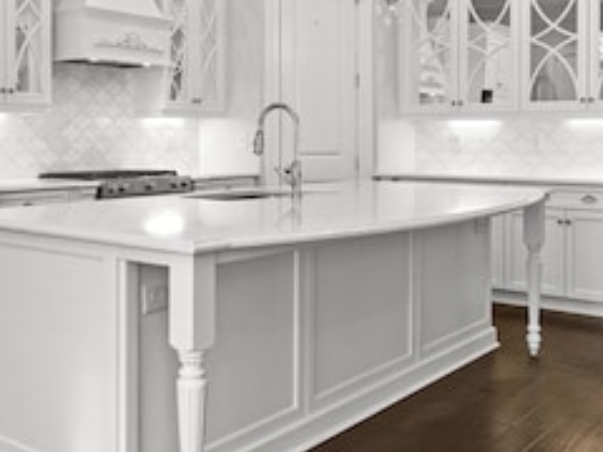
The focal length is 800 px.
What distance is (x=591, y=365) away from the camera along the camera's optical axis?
432 centimetres

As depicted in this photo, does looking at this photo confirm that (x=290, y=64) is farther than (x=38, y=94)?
Yes

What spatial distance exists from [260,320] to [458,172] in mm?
3906

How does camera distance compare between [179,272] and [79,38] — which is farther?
[79,38]

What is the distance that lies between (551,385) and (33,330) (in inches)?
98.2

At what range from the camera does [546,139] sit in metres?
6.07

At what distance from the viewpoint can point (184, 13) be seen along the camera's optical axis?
5527 millimetres

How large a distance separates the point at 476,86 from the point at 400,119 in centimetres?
72

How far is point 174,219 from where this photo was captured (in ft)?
8.55

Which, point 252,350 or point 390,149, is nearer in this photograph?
point 252,350

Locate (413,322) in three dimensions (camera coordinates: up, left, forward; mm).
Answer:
(-428, -505, 3798)

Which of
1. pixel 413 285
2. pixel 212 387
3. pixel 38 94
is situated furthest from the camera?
pixel 38 94

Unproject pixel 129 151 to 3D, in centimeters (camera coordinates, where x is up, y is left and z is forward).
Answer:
(54, 123, 561)

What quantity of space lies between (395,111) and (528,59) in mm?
1112

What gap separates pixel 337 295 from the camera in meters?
3.24

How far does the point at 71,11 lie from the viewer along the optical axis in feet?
15.5

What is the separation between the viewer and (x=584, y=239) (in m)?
5.35

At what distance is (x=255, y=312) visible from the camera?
2.80 metres

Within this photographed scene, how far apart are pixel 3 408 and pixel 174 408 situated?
2.03ft

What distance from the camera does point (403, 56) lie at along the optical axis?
6252 millimetres

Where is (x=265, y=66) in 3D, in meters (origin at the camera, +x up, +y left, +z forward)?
(1.19, 0.27, 5.80)

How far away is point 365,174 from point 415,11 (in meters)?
1.35

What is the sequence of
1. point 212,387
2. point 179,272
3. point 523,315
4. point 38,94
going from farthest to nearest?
1. point 523,315
2. point 38,94
3. point 212,387
4. point 179,272
